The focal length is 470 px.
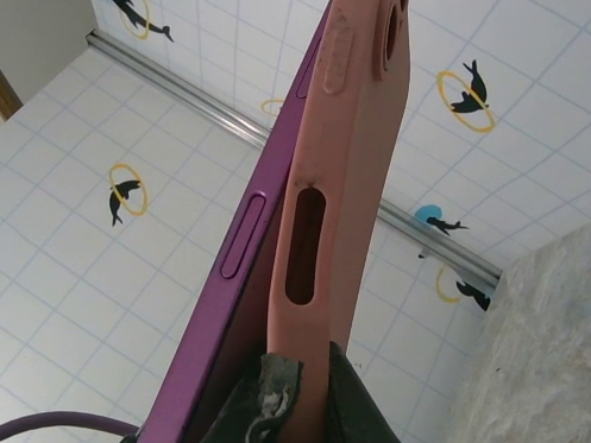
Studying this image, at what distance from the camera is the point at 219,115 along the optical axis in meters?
0.92

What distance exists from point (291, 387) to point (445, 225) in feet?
2.77

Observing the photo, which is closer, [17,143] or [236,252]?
[236,252]

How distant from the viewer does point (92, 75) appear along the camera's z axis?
93.4cm

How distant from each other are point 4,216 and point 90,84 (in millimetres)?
310

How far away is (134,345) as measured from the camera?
2.531ft

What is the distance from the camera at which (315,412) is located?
76mm

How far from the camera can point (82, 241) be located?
81.8 centimetres

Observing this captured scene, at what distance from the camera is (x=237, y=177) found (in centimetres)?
90.8

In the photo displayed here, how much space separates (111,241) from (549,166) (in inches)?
27.93

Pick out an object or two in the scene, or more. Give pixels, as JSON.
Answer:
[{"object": "pink case", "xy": [351, 126]}]

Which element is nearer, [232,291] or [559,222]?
[232,291]

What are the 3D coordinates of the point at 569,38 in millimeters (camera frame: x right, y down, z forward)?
(284, -190, 473)

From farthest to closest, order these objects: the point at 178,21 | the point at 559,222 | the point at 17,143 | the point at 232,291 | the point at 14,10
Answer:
the point at 14,10 > the point at 17,143 > the point at 178,21 > the point at 559,222 > the point at 232,291

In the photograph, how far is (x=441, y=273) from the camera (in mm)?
901

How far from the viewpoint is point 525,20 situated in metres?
0.48

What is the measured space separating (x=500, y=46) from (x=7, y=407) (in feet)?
2.79

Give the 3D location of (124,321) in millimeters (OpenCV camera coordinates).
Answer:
(-287, 167, 782)
